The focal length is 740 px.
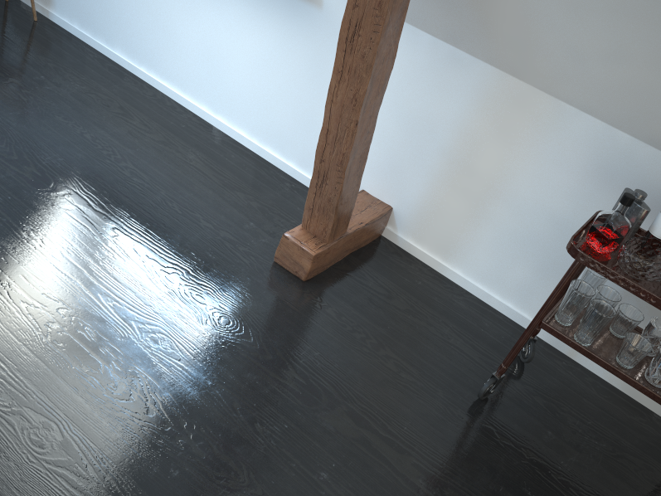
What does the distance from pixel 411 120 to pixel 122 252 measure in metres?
1.35

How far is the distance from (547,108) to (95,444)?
6.63 feet

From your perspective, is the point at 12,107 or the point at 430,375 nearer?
the point at 430,375

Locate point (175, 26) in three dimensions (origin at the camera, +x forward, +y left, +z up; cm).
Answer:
(382, 81, 116)

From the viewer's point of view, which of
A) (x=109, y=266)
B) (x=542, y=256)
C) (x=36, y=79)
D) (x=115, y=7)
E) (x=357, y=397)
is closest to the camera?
(x=357, y=397)

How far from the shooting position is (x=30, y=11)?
4.40 meters

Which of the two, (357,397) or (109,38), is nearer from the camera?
(357,397)

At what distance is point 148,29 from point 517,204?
86.7 inches

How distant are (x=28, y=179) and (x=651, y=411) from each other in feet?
9.02

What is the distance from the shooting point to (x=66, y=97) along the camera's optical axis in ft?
12.2

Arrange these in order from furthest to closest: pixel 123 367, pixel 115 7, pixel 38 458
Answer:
pixel 115 7 > pixel 123 367 > pixel 38 458

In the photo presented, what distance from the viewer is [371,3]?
2.37 metres

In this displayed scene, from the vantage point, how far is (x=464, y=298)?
3.29 metres

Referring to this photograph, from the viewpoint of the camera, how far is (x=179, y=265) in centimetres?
291

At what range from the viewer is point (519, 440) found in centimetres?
269

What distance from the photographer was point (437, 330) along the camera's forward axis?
10.0 feet

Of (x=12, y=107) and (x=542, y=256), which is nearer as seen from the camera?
(x=542, y=256)

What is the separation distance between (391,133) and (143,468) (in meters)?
1.83

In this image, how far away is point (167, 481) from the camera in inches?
84.1

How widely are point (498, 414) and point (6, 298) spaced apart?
1.82 m

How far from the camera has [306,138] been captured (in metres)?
3.58

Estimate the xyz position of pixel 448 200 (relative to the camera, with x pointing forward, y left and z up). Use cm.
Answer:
(325, -52, 21)

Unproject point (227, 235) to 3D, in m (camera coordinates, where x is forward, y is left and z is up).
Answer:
(3.17, 0.45, 0.06)
